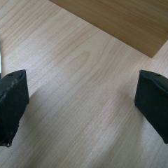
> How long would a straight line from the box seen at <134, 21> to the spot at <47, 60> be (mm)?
66 mm
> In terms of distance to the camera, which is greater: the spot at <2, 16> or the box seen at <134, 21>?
the spot at <2, 16>
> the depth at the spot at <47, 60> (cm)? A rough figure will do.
11 cm
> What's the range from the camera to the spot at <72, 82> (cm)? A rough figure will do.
11 cm
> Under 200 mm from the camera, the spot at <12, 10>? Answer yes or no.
yes
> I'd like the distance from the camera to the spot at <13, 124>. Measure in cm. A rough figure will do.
7 cm
